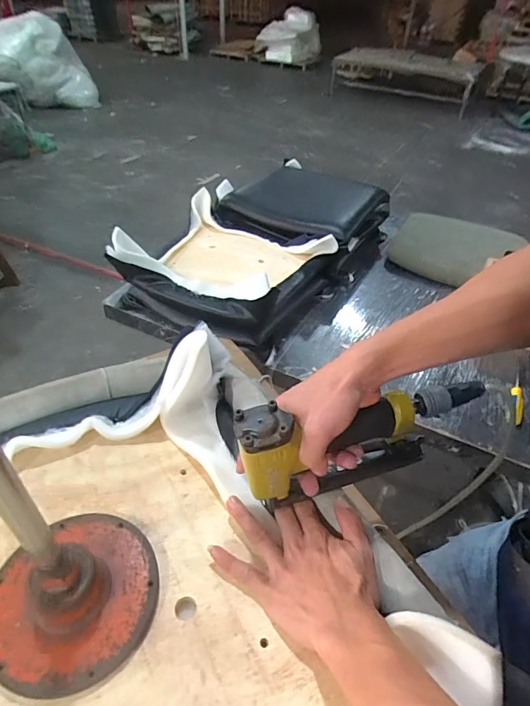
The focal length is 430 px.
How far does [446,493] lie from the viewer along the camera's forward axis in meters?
1.898

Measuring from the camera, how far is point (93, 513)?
17.65 inches

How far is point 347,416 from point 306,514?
0.447 feet

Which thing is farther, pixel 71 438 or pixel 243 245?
pixel 243 245

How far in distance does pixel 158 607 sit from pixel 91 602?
58mm

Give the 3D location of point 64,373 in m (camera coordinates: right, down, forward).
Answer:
(-0.990, 0.099, 2.107)

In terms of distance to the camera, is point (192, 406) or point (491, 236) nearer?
point (192, 406)

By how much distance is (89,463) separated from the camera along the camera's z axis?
1.617 feet

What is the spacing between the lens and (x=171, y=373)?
517 mm

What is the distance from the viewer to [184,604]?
0.395m

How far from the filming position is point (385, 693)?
0.267 meters

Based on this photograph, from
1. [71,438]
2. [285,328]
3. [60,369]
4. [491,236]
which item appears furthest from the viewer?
[60,369]

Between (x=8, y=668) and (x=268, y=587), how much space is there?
0.708 ft

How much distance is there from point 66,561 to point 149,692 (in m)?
0.121

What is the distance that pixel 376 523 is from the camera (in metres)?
0.504

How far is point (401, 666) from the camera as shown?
284 millimetres

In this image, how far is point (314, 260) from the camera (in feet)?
4.163

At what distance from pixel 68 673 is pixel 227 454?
24.4 cm

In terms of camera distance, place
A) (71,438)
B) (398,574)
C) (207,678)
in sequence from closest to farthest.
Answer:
1. (207,678)
2. (398,574)
3. (71,438)

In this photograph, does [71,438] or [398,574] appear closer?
[398,574]

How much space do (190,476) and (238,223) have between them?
3.532ft

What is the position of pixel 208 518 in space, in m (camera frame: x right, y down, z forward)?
(-0.059, 0.176, 0.453)

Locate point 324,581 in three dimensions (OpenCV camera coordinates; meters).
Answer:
(0.052, 0.199, 0.371)
